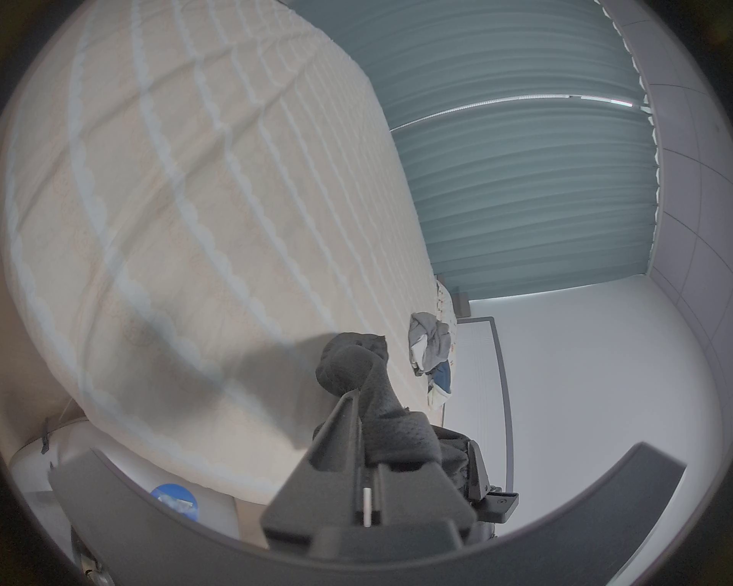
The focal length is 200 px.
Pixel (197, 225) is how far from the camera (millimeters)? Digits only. 136
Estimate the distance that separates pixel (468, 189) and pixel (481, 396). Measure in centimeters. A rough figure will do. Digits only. 150
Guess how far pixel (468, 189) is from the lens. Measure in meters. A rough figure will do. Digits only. 1.32
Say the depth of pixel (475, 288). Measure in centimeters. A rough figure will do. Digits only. 184
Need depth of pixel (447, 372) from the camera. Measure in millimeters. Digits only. 854
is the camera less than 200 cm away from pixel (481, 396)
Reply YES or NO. YES
